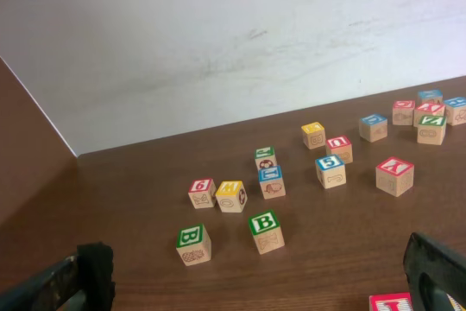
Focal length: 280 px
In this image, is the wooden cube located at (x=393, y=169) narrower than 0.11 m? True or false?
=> True
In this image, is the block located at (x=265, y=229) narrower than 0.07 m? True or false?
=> True
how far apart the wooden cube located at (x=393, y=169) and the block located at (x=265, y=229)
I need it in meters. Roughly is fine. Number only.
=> 0.17
